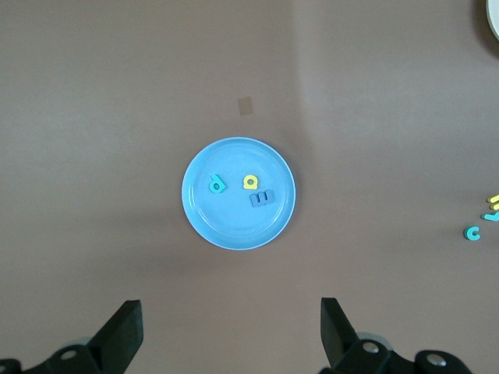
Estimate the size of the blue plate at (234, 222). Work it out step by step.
Actual size ≈ 20.0 cm
Opposite edges: (238, 137), (238, 250)
Apparent size = 250 - 137 = 113 px
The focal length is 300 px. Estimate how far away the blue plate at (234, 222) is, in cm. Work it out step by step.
Distance = focal length × actual size / apparent size = 300 × 20.0 / 113 = 53.1 cm
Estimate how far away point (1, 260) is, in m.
0.582
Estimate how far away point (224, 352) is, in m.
0.586
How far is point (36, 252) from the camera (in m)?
0.577
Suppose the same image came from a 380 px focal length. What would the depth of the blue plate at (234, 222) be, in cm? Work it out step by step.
Distance = focal length × actual size / apparent size = 380 × 20.0 / 113 = 67.3 cm
